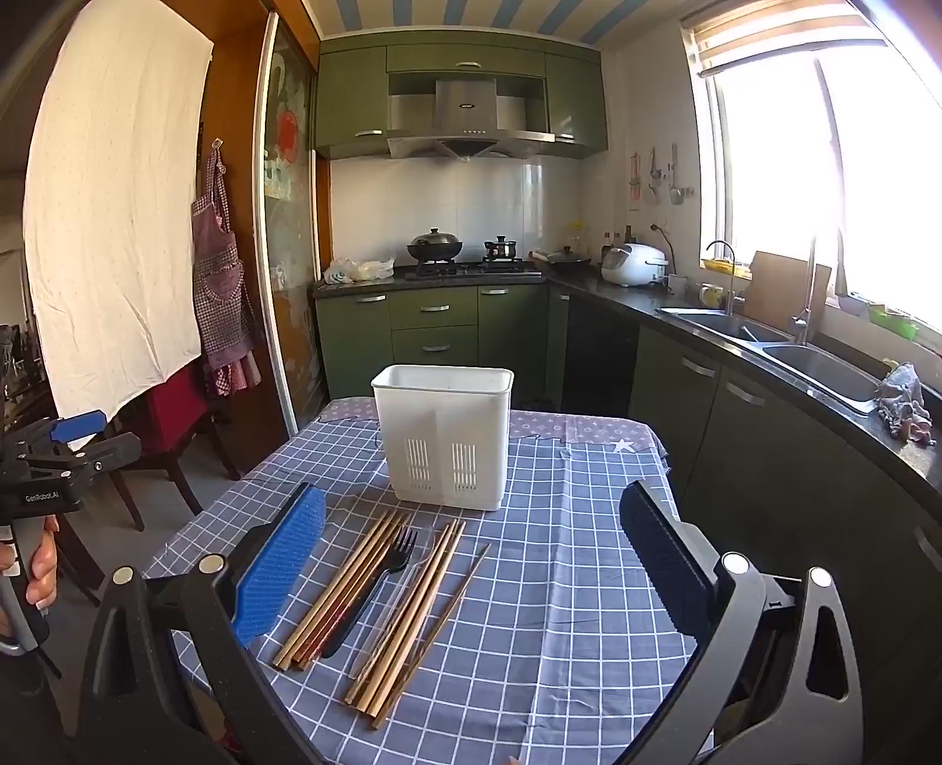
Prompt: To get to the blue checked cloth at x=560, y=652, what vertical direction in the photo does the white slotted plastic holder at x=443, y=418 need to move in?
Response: down

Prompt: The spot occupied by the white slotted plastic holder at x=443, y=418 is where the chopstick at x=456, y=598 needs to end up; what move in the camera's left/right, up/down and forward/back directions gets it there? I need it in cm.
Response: 1.4 cm to the left, then 16.4 cm up, then 6.7 cm forward

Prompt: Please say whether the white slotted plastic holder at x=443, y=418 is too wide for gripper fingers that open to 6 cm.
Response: yes

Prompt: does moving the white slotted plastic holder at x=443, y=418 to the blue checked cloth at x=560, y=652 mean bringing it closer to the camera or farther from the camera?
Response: closer

